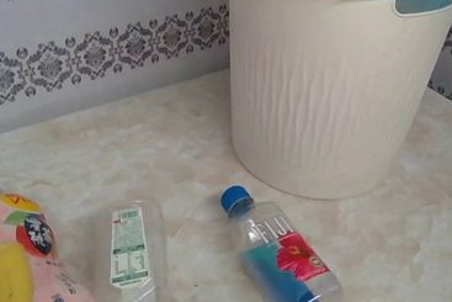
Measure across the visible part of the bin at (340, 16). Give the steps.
Physical span: about 21.9 cm
Edges: (230, 43), (442, 43)
Span in pixels = 442 - 230 = 212 px
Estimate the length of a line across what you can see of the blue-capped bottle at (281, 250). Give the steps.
Physical span: about 6.2 cm
Edges: (250, 275), (301, 236)
Span in pixels = sqrt((301 - 250)^2 + (275 - 236)^2) = 64 px
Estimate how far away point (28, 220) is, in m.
0.432
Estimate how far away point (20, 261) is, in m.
0.091
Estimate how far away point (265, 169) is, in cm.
57.0
